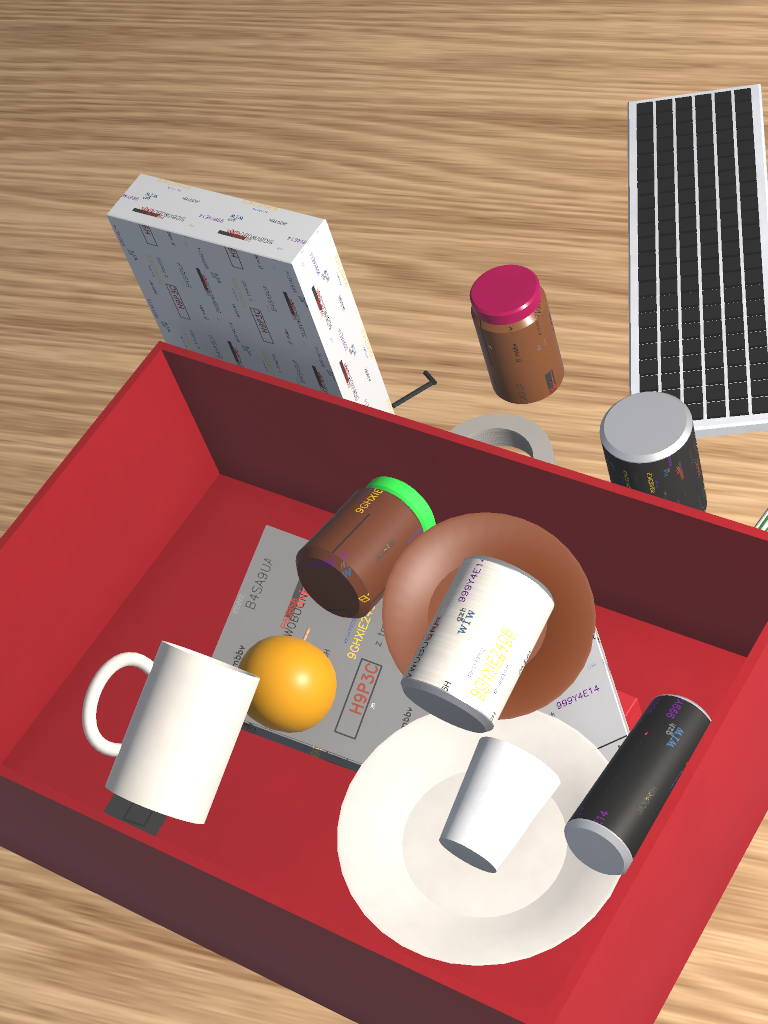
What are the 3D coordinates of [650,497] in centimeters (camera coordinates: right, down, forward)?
(19.5, -1.1, 147.8)

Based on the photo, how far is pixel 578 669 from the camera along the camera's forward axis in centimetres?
149.7

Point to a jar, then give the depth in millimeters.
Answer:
(516, 334), 1718 millimeters

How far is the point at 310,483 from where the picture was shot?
1743 mm

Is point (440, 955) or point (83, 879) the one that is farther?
point (83, 879)

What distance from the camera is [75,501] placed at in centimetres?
166.2

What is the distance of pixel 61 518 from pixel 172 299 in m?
0.207

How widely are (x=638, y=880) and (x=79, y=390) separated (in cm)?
86.6

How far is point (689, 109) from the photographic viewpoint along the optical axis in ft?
6.426

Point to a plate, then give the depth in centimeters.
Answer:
[447, 887], 143.5 centimeters

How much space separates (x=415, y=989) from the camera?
1.316m

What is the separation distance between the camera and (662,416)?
1.602 meters

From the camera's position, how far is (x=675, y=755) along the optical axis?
4.613ft

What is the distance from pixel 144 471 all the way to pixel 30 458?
0.699 feet

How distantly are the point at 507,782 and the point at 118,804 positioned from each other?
370 mm

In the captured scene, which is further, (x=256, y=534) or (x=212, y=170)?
(x=212, y=170)

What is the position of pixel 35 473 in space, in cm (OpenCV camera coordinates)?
(-32.5, -3.6, 188.6)

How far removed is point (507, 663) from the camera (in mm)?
1430

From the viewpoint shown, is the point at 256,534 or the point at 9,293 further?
the point at 9,293
